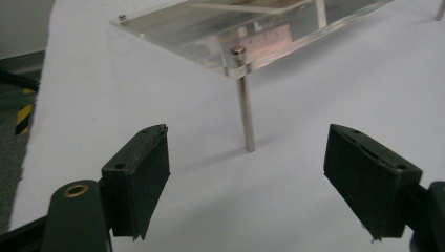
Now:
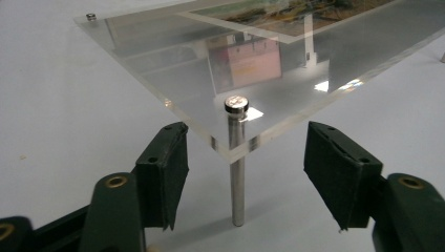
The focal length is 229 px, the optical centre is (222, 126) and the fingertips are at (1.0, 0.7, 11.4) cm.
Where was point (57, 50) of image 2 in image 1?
[100, 46]
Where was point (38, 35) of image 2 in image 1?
[84, 36]
